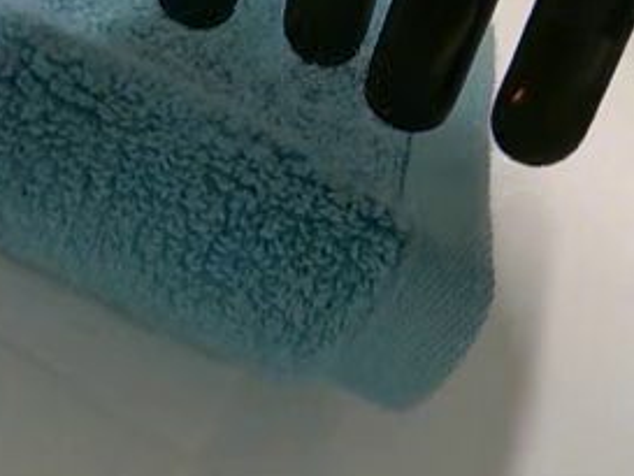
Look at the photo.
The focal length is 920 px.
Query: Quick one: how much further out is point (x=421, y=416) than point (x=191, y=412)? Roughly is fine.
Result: 0.02 metres.
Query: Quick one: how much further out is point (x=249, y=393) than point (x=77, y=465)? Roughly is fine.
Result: 0.02 metres.
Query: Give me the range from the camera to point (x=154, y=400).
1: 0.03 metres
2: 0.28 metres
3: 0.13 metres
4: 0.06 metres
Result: 3
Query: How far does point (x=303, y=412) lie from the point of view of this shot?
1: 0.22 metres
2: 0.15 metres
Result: 2
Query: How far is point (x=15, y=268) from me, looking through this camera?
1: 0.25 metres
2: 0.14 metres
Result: 2
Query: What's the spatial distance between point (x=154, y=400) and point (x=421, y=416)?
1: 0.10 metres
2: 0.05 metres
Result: 2
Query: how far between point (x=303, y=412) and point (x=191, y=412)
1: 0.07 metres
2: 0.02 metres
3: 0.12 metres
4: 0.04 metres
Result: 2
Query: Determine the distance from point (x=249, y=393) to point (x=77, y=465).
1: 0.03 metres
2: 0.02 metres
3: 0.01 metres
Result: 1
